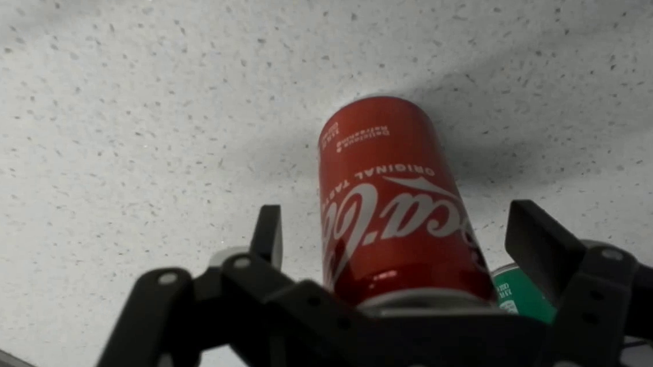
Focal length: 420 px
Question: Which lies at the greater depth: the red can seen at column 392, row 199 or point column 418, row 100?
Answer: point column 418, row 100

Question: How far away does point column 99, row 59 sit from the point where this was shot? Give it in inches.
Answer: approx. 6.9 inches

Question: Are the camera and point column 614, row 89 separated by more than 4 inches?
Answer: yep

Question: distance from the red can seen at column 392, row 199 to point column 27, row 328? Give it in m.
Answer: approx. 0.331 metres

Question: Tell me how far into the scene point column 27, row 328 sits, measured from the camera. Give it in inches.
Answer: approx. 12.8 inches

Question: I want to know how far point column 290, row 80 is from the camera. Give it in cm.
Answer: approx. 18.5 centimetres

